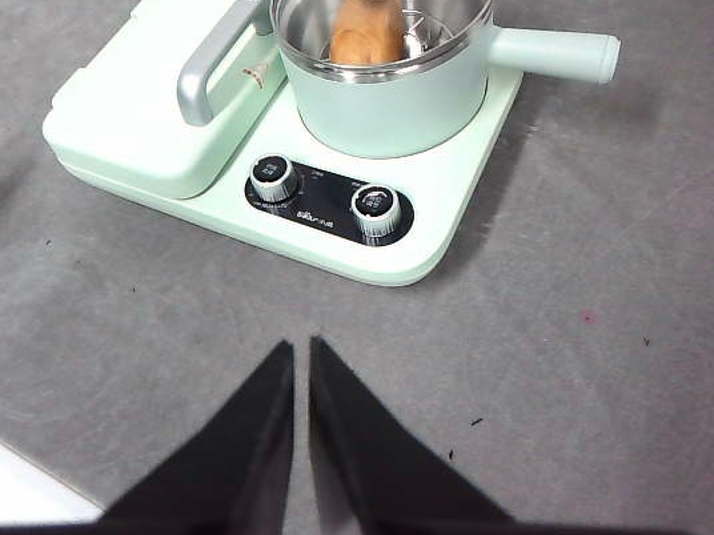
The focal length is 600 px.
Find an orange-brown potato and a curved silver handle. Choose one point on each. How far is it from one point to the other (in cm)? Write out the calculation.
Orange-brown potato: pixel (369, 28), depth ≈ 41.9 cm
Curved silver handle: pixel (251, 8), depth ≈ 47.9 cm
Offset in the image plane ≈ 9.4 cm
Depth offset = 47.9 - 41.9 = 6.0 cm
Total distance = √(offset in the image plane² + depth offset²) = √(9.4² + 6.0²) = 11.2 cm
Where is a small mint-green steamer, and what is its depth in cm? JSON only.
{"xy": [398, 108], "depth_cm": 41.2}
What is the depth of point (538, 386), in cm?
39.2
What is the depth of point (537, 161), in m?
0.49
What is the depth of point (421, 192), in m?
0.43
